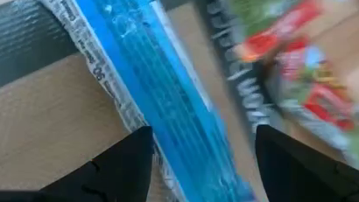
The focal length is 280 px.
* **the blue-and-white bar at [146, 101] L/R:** left
